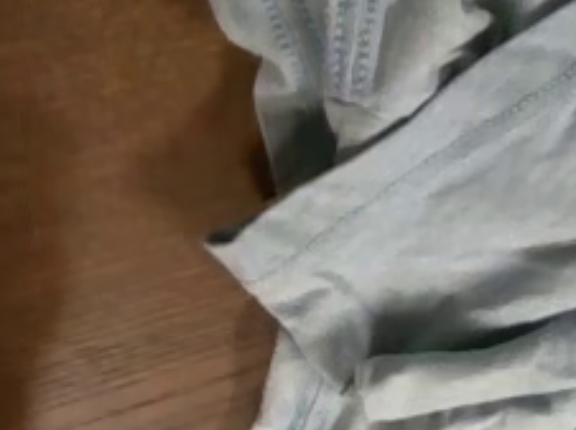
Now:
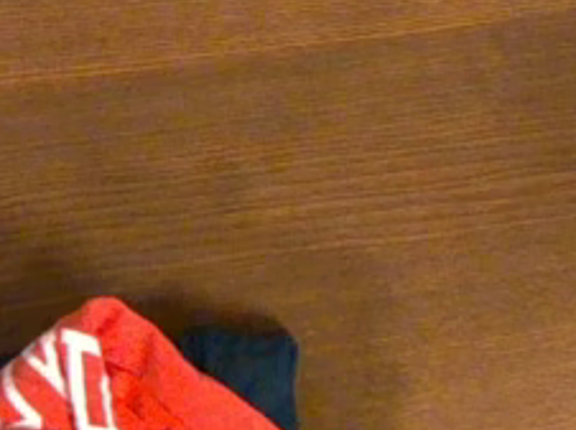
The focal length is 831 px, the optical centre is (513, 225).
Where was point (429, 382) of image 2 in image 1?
[108, 128]
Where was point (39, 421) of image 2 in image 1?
out of view
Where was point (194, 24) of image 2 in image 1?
out of view
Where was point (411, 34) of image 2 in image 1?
out of view
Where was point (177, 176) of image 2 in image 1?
out of view
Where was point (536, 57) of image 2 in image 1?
out of view
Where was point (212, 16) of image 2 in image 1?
out of view
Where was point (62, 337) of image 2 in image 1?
out of view
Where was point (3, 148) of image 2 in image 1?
out of view
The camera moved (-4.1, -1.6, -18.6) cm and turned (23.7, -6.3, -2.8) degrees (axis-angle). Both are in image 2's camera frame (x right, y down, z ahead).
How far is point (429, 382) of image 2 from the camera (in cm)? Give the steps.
In image 1: (108, 128)
Lens distortion: small
Without the rotation = (108, 128) rotated by (-23.7, 6.3, 2.8) degrees = (202, 459)
Parallax in x = 202 − 429 = -227 px
Pixels from centre = 202 − 513 = -311 px
Depth = (focal length × move right − pixels from centre × move ahead) ÷ parallax = (831 × (-4.1) − (-311) × (-18.6)) ÷ (-227) = (-3407.1 − 5784.6) ÷ (-227) = -9191.7 ÷ (-227) = 40.5 cm
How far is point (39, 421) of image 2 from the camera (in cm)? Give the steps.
In image 1: out of view, so can't triangulate
Depth ≈ 31.2 cm
